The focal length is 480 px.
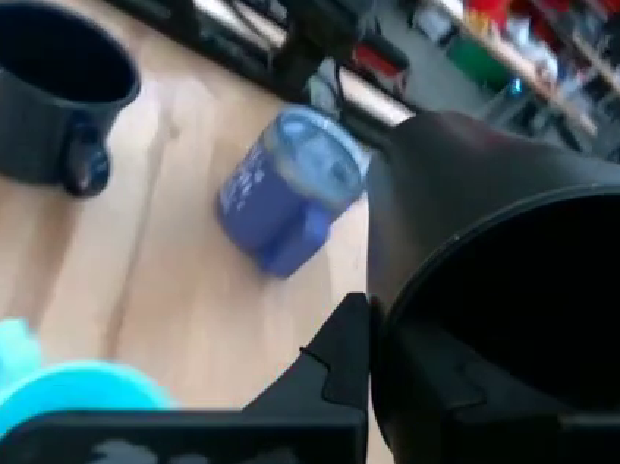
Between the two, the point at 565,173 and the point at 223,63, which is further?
the point at 223,63

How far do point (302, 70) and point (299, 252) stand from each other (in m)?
0.306

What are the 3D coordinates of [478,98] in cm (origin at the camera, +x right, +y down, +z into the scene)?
(146.7, -116.0, 406.6)

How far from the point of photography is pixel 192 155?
0.457 meters

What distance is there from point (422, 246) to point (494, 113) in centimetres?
347.1

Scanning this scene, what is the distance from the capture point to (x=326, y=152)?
41.1 cm

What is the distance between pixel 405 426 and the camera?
7.7cm

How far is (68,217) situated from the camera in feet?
1.127

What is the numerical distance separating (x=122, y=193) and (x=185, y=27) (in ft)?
0.831

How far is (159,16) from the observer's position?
526mm

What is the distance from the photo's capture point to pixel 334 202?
0.378 metres

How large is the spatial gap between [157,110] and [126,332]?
0.773 ft

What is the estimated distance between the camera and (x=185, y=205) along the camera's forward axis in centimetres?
41.6

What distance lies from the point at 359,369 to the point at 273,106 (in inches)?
21.97

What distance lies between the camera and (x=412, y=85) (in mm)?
3290

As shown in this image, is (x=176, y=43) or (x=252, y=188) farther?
(x=176, y=43)

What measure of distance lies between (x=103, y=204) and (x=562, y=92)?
2.928m

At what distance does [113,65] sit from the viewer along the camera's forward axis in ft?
1.128

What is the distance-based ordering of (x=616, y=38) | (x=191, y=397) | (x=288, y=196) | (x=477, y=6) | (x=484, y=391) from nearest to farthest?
(x=484, y=391) → (x=191, y=397) → (x=288, y=196) → (x=477, y=6) → (x=616, y=38)

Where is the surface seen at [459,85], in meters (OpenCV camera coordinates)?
(1.273, -1.248, 3.984)

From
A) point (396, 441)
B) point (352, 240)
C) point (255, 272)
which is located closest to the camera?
point (396, 441)

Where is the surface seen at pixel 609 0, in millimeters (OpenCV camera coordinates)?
(2599, -2014, 3995)

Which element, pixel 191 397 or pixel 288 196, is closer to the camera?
pixel 191 397
